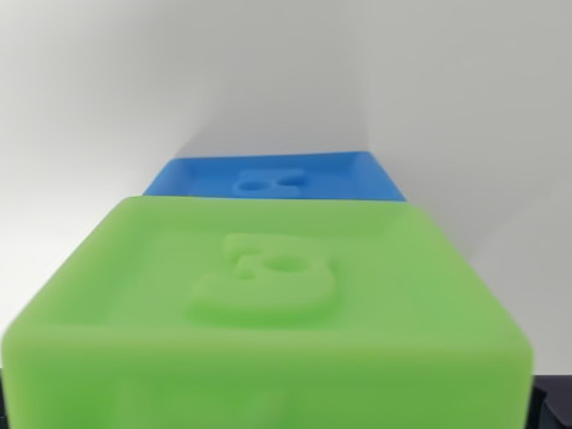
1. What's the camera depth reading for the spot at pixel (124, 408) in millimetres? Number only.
64
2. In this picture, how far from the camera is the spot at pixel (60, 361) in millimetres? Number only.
63
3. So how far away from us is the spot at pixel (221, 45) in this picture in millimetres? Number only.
157
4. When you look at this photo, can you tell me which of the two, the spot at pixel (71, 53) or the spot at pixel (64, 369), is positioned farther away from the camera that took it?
spot at pixel (71, 53)
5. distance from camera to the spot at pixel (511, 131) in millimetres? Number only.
163
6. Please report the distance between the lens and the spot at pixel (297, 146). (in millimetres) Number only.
164
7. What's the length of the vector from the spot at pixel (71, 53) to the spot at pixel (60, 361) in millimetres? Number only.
114
